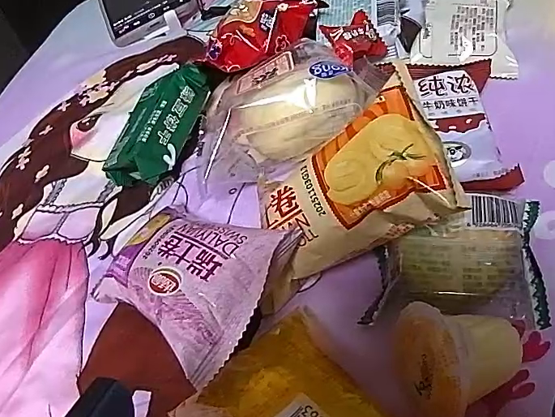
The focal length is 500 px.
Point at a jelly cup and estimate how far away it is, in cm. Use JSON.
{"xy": [451, 355], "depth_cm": 15.2}
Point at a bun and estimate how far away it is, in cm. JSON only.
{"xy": [293, 105], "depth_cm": 22.1}
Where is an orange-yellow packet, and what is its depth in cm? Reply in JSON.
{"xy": [374, 186], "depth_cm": 17.4}
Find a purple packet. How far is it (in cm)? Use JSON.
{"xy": [201, 282], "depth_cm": 17.2}
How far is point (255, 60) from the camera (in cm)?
28.1
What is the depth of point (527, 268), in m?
0.190
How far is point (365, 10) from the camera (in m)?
0.269
